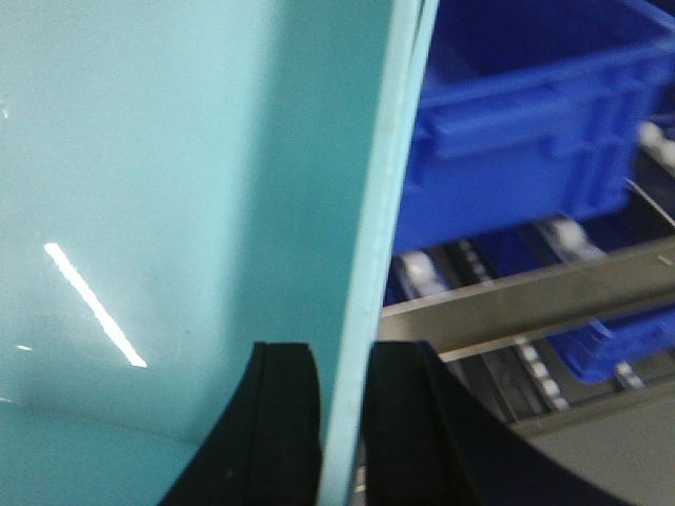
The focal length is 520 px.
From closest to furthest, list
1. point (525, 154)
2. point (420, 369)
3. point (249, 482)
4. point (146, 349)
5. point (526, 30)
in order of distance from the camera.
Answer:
point (249, 482) → point (420, 369) → point (146, 349) → point (525, 154) → point (526, 30)

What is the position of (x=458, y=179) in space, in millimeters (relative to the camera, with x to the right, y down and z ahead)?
(99, -46, 425)

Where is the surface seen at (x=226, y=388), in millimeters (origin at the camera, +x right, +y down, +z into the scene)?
(-43, 59, 203)

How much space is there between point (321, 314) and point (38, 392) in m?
0.114

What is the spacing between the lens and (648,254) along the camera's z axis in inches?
18.34

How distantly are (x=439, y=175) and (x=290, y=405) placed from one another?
34.7 cm

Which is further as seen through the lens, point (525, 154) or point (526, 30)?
point (526, 30)

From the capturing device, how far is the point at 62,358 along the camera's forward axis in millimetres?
203

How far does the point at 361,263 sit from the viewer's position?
120mm

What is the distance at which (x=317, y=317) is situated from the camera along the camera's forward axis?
20.7cm

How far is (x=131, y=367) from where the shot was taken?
0.662 ft

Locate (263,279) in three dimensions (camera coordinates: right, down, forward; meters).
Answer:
(-0.029, 0.017, 0.205)

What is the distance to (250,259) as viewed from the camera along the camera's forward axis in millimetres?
206

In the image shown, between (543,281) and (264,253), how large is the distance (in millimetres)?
327

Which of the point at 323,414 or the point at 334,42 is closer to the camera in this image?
the point at 323,414

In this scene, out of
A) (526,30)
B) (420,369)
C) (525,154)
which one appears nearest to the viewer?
(420,369)

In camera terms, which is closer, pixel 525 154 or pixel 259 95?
pixel 259 95

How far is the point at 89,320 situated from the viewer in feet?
0.658

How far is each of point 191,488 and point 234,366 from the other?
0.135 metres

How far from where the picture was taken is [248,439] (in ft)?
0.264

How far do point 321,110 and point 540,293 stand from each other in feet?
1.079

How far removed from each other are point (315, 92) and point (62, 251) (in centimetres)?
11.6

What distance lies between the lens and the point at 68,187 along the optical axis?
20.3 centimetres
